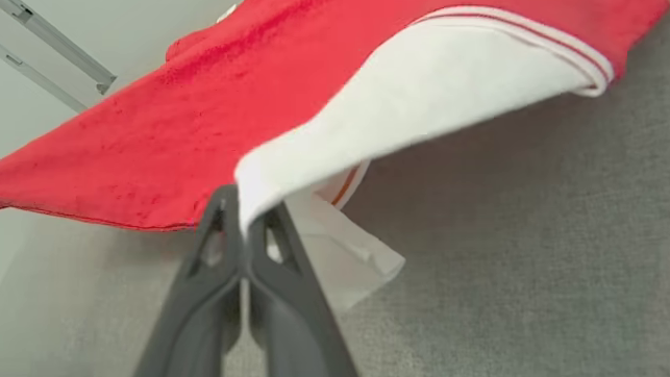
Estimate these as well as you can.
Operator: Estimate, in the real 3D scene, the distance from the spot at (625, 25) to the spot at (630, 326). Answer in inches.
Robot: roughly 4.3 in
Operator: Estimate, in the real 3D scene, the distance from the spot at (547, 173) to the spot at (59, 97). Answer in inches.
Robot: roughly 42.9 in
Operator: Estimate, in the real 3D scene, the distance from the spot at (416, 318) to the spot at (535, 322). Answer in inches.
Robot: roughly 1.9 in
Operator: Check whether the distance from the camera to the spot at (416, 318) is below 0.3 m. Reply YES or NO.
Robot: YES
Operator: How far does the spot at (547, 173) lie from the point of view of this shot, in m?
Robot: roughly 0.232 m
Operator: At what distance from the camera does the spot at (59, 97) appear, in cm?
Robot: roughly 104.7 cm
